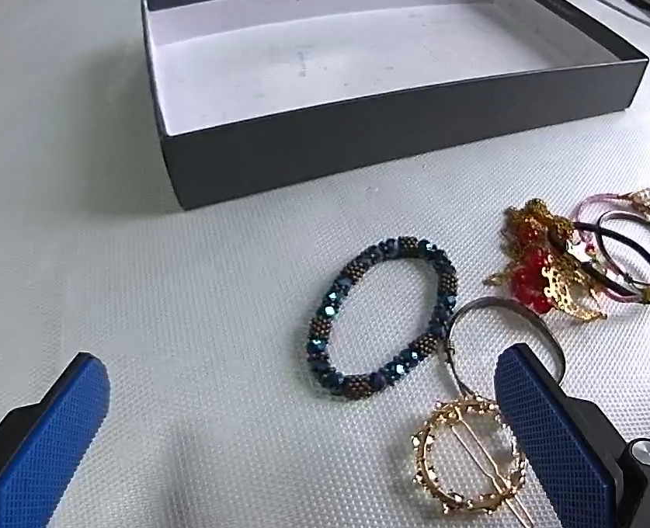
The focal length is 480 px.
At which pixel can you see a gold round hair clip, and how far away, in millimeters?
(468,456), 141 millimeters

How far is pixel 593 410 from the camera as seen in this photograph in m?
0.081

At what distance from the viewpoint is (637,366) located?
0.158 meters

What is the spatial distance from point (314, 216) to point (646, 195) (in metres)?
0.172

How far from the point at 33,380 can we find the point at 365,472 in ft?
0.398

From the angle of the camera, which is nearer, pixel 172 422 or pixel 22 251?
pixel 172 422

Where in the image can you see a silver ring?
(504, 329)

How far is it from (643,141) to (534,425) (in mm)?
245

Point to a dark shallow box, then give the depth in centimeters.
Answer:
(403,128), 20.9 centimeters

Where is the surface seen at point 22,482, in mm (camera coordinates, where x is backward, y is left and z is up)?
(-65, 52, -40)

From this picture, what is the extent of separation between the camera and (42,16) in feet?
1.132

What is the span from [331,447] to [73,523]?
0.088 metres

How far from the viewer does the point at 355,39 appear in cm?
29.4

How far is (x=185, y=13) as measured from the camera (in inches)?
10.98

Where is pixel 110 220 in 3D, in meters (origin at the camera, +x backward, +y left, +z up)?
(-0.197, 0.095, 0.018)

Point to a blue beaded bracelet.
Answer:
(384,321)

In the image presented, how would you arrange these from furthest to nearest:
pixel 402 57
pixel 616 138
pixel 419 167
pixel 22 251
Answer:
pixel 402 57 → pixel 616 138 → pixel 419 167 → pixel 22 251

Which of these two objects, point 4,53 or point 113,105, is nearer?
point 113,105

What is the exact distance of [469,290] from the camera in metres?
0.181

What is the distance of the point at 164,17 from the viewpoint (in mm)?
275

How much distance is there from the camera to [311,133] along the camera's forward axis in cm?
19.1
